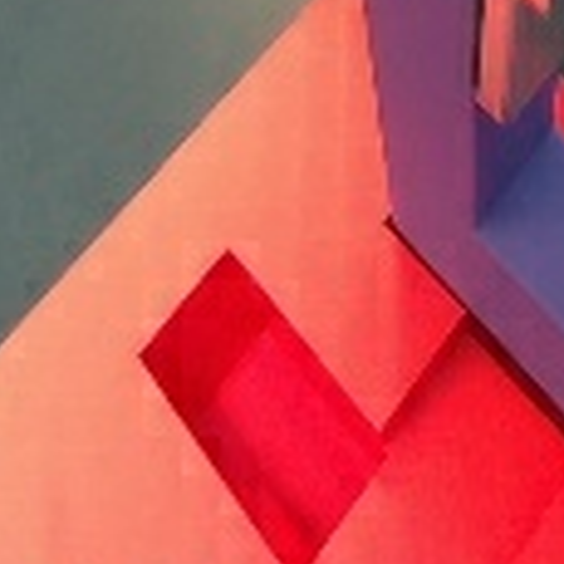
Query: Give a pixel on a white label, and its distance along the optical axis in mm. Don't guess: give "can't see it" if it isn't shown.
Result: can't see it
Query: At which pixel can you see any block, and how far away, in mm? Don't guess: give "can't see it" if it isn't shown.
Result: (282, 443), 254 mm
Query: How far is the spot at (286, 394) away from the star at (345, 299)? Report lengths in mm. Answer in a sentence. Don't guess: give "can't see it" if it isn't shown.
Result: can't see it
